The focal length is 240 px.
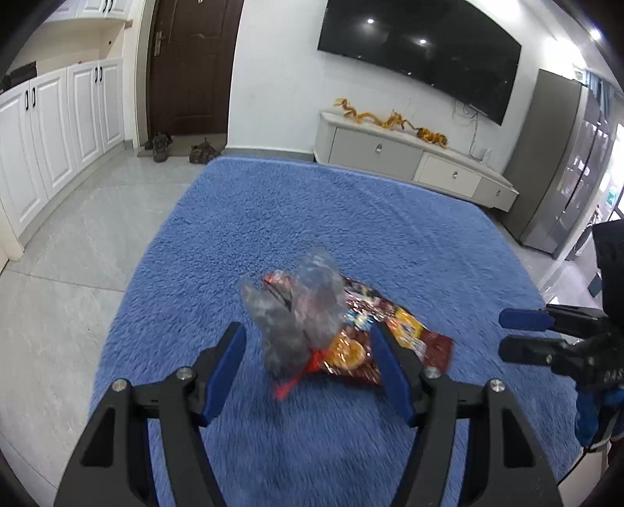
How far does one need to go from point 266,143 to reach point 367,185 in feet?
4.357

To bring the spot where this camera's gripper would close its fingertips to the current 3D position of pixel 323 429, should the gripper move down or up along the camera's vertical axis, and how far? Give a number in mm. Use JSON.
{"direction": "down", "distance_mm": 75}

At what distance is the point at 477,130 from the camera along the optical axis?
1.362 meters

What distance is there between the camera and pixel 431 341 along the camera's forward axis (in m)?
0.171

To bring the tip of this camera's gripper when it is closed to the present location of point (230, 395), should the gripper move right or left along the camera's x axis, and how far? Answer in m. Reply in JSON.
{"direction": "left", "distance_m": 0.052}

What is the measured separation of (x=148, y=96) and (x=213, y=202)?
2.337m

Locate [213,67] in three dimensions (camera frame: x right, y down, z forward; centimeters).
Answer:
(-81.8, -166.9, 141.1)

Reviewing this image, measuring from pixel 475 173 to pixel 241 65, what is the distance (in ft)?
5.759

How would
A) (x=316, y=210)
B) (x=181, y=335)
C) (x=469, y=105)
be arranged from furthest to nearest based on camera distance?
1. (x=469, y=105)
2. (x=316, y=210)
3. (x=181, y=335)

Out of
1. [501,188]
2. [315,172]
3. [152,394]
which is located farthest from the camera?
[501,188]

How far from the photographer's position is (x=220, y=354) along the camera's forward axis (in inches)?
3.37

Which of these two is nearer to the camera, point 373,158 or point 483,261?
point 483,261

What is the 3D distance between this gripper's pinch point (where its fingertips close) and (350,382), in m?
0.067

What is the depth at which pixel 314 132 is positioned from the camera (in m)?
1.431

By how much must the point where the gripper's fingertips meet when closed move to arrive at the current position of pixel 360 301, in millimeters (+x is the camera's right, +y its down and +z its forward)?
(43, -2, 65)

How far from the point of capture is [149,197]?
1076mm

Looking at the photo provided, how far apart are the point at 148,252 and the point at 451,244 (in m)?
0.403

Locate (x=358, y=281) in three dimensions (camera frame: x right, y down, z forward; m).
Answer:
(0.049, 0.018, 0.232)

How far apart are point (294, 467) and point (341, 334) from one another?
10.3cm

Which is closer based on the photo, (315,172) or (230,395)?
(230,395)

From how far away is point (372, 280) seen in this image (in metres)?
0.237

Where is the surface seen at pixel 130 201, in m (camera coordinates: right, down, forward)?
(-0.999, -0.342, 1.032)

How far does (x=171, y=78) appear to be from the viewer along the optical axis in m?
1.404

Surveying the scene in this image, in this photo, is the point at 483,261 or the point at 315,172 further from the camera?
the point at 315,172

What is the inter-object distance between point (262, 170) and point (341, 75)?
51.45 inches

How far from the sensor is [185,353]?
149 mm

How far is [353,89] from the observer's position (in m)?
1.214
